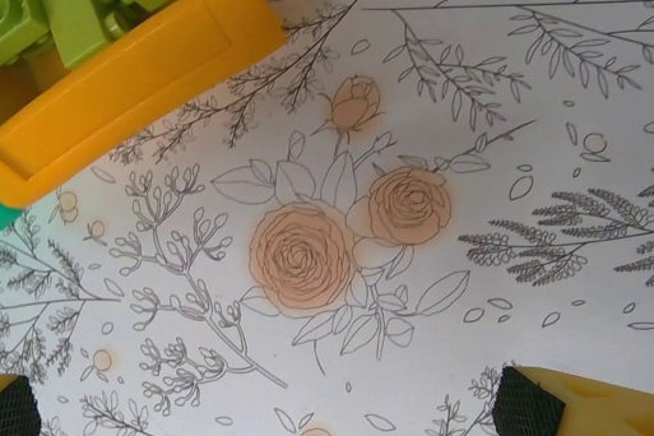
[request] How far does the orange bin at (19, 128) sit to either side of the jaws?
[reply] The left/right gap between the gripper fingers and the orange bin measures 8.2 centimetres left.
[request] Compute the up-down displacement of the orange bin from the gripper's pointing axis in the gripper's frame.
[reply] From the hand camera's perspective, the orange bin is offset from the gripper centerline by 2.4 centimetres up.
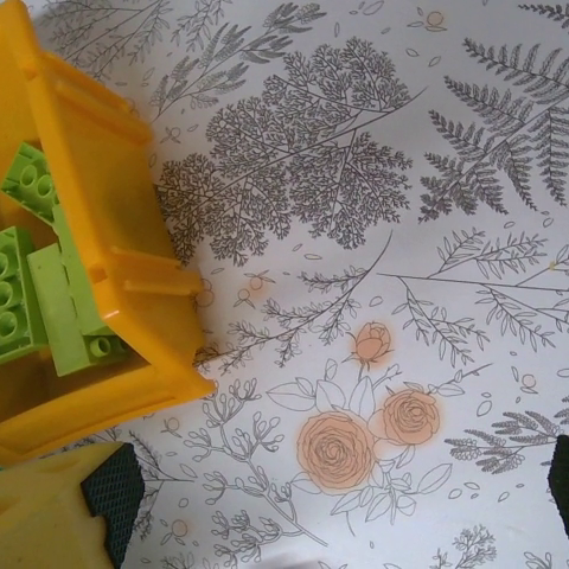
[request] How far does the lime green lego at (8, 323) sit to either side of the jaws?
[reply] The left/right gap between the gripper fingers and the lime green lego at (8, 323) measures 16.5 centimetres left.
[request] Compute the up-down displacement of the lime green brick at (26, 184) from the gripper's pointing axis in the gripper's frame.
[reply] From the hand camera's perspective, the lime green brick at (26, 184) is offset from the gripper centerline by 1.6 centimetres up.
